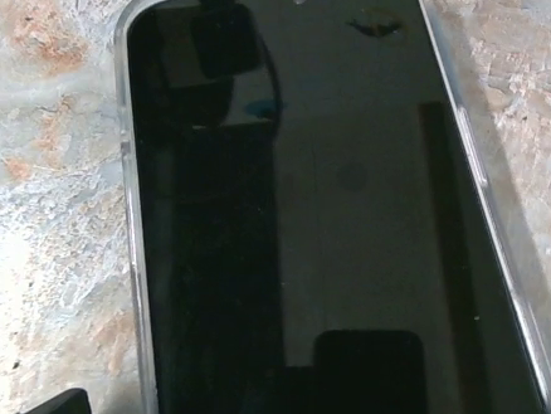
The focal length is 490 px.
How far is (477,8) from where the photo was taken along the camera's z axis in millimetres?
131

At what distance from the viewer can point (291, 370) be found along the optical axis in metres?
0.092

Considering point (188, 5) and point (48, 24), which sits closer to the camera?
point (188, 5)

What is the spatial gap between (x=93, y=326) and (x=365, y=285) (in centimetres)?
6.0

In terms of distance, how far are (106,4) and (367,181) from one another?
9.4 centimetres

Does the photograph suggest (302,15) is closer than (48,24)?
Yes

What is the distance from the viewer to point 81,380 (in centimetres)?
10.6

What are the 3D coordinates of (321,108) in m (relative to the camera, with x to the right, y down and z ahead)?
(0.010, -0.021, 0.109)

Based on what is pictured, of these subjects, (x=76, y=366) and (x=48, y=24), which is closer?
(x=76, y=366)

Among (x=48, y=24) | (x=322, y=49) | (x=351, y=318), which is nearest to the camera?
(x=351, y=318)

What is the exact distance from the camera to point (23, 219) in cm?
12.1

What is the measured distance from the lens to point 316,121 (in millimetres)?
108

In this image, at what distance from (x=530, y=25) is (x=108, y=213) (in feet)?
0.387

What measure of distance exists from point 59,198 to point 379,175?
0.076 meters

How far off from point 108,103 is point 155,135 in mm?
28

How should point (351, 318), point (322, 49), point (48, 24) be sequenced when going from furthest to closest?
point (48, 24), point (322, 49), point (351, 318)

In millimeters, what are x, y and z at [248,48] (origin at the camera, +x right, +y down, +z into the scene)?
(-6, -36, 116)

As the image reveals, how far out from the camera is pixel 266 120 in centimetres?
10.9

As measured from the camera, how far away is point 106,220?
119 millimetres

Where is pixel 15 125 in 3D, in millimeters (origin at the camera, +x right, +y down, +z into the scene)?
(-65, -20, 132)

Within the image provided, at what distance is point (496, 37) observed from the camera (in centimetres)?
12.7

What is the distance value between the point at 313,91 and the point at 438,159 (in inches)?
1.23

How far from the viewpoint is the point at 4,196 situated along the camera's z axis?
12.4 cm
